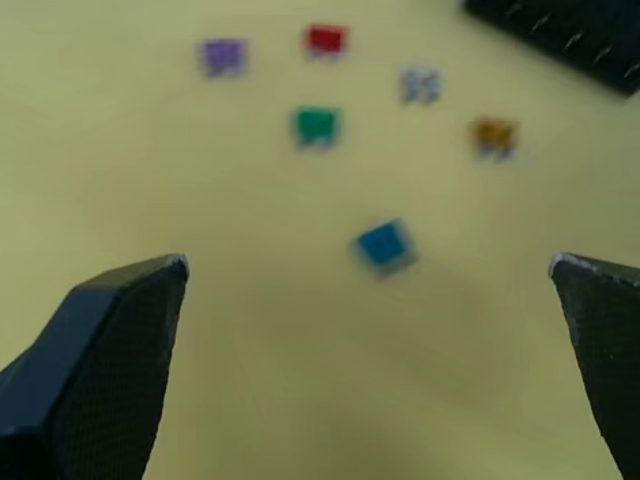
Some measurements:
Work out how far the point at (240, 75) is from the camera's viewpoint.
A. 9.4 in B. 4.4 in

A

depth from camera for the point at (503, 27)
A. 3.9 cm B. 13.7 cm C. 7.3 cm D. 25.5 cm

D

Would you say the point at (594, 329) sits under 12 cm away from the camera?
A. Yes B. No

A

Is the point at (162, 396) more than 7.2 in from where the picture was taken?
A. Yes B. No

B

